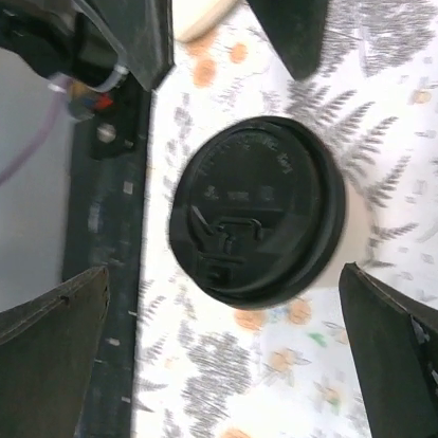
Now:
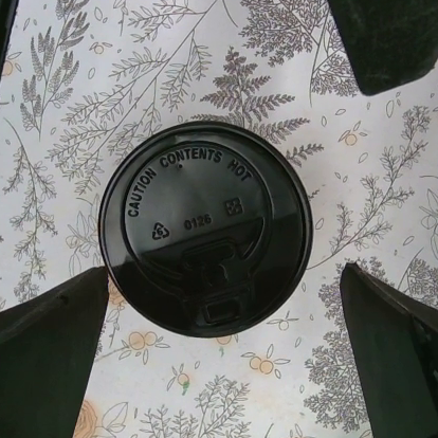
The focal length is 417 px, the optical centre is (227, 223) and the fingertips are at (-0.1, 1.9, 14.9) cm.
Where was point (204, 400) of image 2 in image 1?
[361, 418]
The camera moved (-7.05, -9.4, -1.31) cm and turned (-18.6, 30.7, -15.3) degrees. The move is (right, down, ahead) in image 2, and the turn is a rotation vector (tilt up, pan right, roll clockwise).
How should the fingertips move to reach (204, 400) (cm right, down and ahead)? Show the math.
Match in image 1: (361, 418)
Lens distortion: small
Corrected for the turn = (361, 418) rotated by (18.6, -30.7, 15.3) degrees = (96, 266)
Disparity in y = 266 - 400 = -134 px
Pixels from centre = 266 - 223 = 43 px
Depth = (focal length · move down - pixels from centre · move ahead) / disparity = (417 · (-9.4) - 43 · (-1.31)) / (-134) = (-3919.8 - (-56.33)) / (-134) = -3863.47 / (-134) = 28.8 cm
Right of the camera = (x - centre x) · depth / focal length = (204 - 227) · 28.8 / 417 = -1.6 cm
Down from the camera = (y - centre y) · depth / focal length = (400 - 223) · 28.8 / 417 = 12.2 cm
From the fingertips = (right, down, depth) - fingertips = (-1.6, 12.2, 28.8) - (-0.1, 1.9, 14.9) = (-1.5, 10.3, 13.9) cm
Would the fingertips close on that exact spot? no
